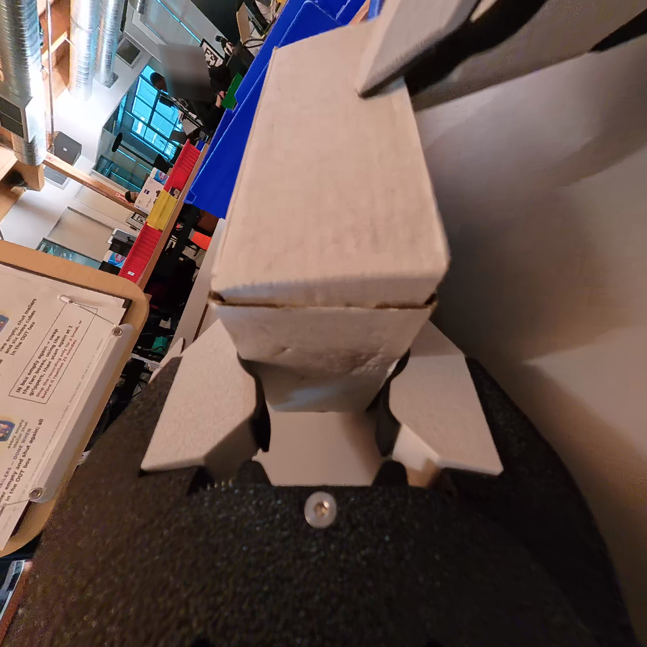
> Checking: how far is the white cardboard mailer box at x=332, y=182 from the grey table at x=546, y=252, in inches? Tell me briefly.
Looks like 4.0in.
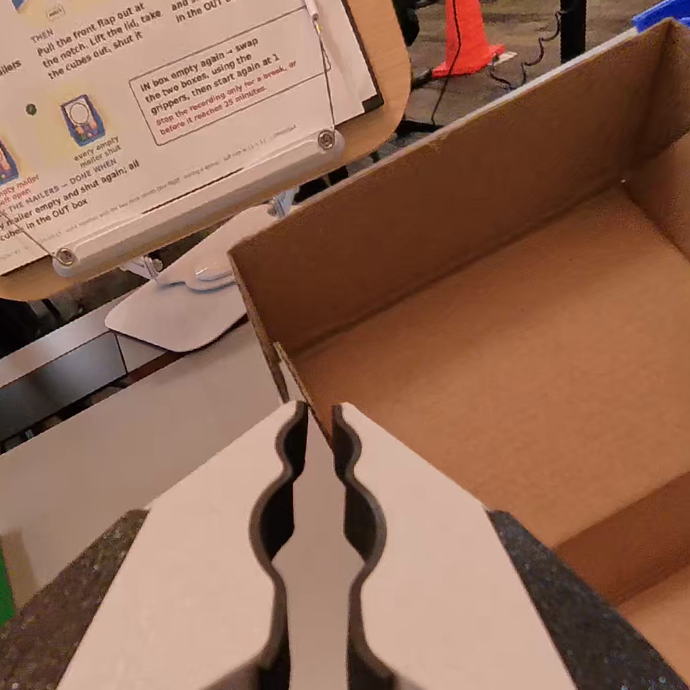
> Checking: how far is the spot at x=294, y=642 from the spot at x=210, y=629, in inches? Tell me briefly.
Looks like 7.0in.
